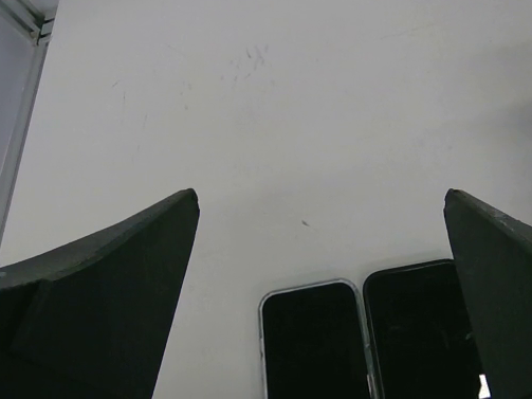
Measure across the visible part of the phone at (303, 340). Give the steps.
Physical size ≈ 7.3 cm
Edges: (261, 343), (364, 338)
Size in the image = sqrt((364 - 261)^2 + (343 - 338)^2) = 103 px
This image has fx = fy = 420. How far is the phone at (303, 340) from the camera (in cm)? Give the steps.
Depth = focal length * physical size / size in the image = 420 * 7.3 / 103 = 29.8 cm
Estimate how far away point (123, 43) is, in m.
0.505
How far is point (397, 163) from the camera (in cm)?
34.6
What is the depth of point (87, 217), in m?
0.387
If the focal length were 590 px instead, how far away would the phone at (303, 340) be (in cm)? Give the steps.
Depth = focal length * physical size / size in the image = 590 * 7.3 / 103 = 41.8 cm
